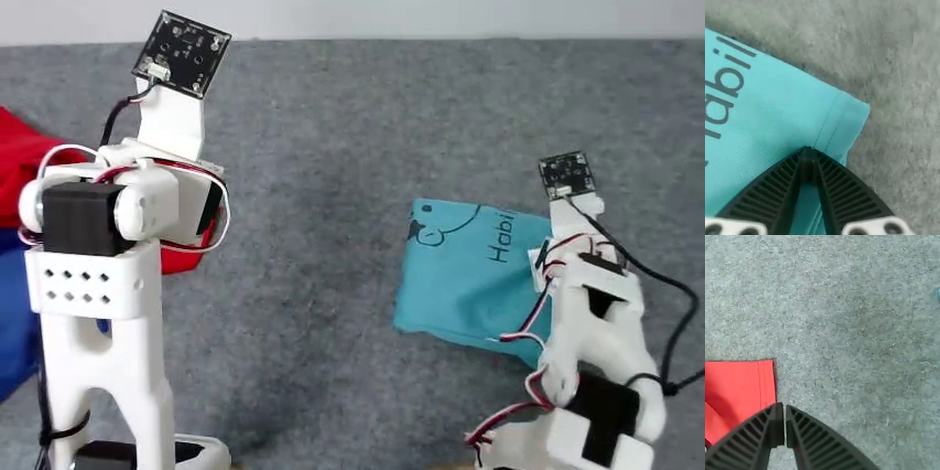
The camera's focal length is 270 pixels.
- range to pixel (909, 245): 14.0 inches
- pixel (827, 458) observed depth: 3.7 inches
- distance camera to pixel (841, 390): 12.5 inches
- pixel (716, 260) distance from viewpoint: 14.6 inches
